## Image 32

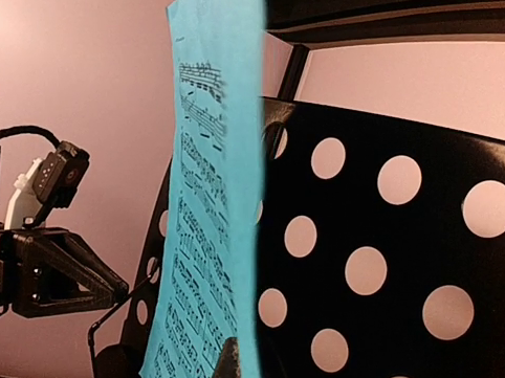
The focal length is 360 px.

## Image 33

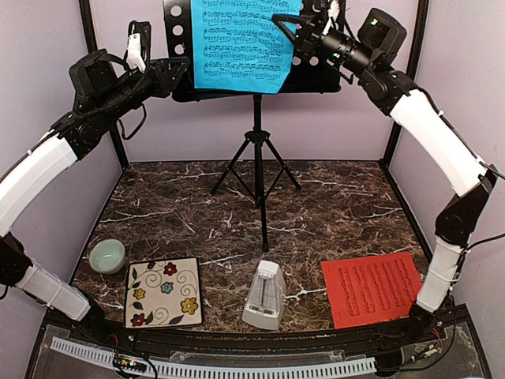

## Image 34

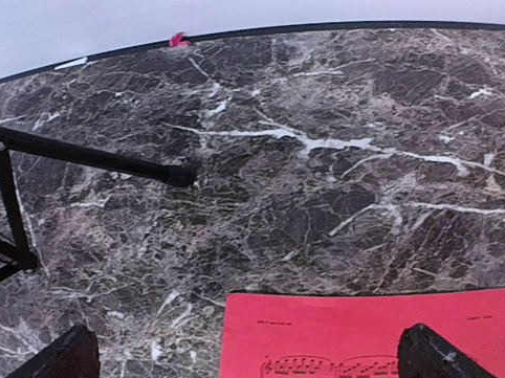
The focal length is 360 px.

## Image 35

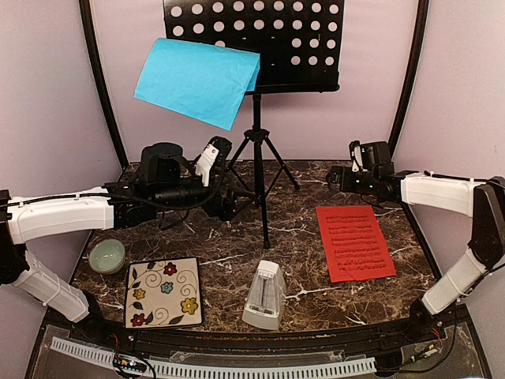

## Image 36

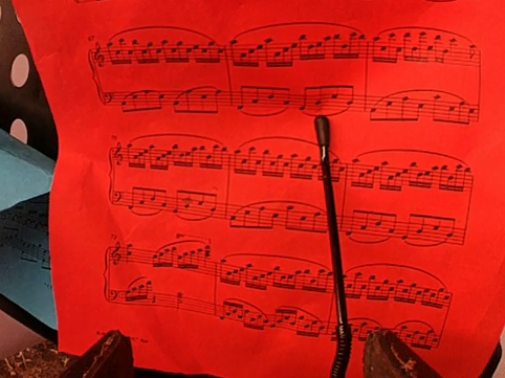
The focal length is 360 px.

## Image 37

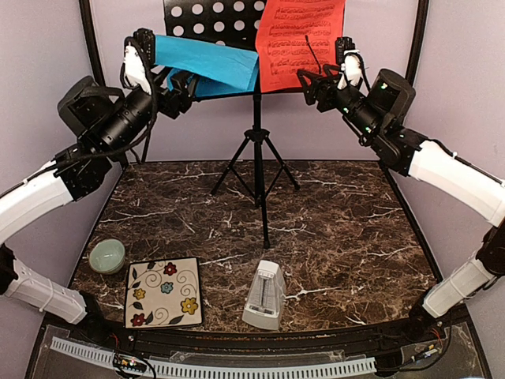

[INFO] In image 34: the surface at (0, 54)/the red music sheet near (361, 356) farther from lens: The surface at (0, 54)
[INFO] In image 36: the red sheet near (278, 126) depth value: 14 cm
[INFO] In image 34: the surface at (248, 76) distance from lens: 35 cm
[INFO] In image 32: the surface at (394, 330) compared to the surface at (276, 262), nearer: The surface at (394, 330)
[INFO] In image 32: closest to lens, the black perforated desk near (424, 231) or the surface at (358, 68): The black perforated desk near (424, 231)
